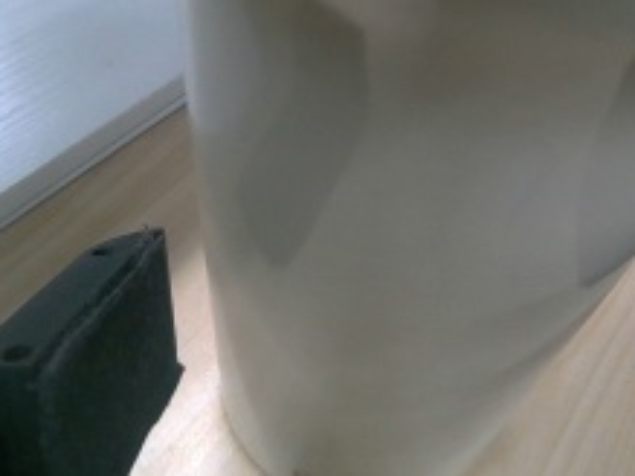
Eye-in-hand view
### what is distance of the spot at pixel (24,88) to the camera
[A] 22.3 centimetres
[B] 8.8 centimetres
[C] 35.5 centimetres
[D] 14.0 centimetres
[A] 22.3 centimetres

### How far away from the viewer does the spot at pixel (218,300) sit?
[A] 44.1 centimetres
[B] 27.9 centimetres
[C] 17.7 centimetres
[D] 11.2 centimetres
[D] 11.2 centimetres

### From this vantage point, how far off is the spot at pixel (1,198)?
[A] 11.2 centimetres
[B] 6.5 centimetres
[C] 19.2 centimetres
[C] 19.2 centimetres

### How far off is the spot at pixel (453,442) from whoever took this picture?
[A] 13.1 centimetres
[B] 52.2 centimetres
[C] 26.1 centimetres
[A] 13.1 centimetres

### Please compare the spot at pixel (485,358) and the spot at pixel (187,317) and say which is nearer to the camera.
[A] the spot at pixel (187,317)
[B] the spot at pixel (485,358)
[B] the spot at pixel (485,358)

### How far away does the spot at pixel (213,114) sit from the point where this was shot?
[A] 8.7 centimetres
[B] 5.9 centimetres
[A] 8.7 centimetres

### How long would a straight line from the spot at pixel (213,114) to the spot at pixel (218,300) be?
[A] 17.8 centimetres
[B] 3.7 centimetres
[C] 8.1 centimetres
[B] 3.7 centimetres

